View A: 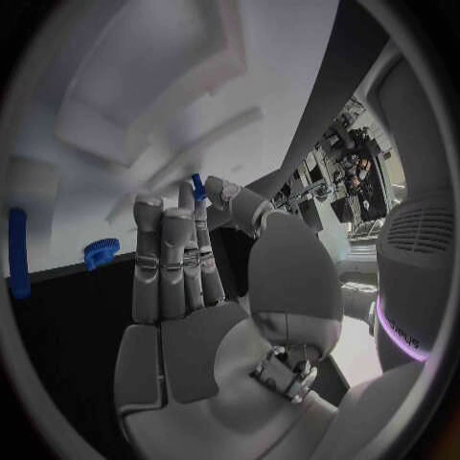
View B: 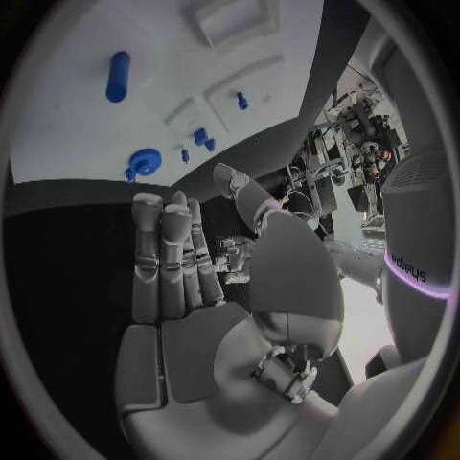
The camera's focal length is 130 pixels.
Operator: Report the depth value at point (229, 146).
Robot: approx. 29.9 cm
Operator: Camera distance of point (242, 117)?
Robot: approx. 20.2 cm
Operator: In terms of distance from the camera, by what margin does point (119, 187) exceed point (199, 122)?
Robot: approx. 5.7 cm
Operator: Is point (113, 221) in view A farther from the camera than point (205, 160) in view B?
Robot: nope
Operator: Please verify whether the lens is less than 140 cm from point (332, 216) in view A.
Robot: nope
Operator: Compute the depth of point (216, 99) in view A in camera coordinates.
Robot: approx. 6.3 cm
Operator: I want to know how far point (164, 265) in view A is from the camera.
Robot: approx. 7.8 cm
